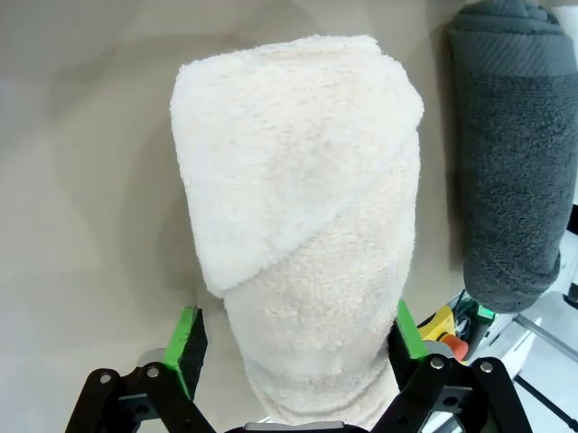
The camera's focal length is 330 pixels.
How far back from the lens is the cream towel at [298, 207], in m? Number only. 0.080
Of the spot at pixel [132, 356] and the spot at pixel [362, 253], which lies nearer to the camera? spot at pixel [362, 253]
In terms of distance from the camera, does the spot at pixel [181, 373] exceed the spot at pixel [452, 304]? Nope.
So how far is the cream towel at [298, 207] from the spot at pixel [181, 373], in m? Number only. 0.067
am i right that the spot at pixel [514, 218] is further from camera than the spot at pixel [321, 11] Yep.
